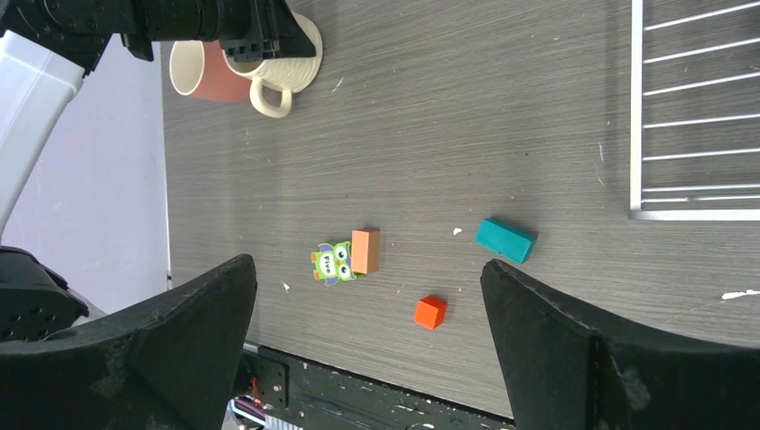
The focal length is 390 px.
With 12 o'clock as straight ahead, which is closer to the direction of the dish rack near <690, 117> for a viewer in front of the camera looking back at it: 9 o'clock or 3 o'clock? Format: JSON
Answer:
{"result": "9 o'clock"}
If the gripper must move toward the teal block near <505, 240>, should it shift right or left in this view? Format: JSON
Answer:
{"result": "right"}
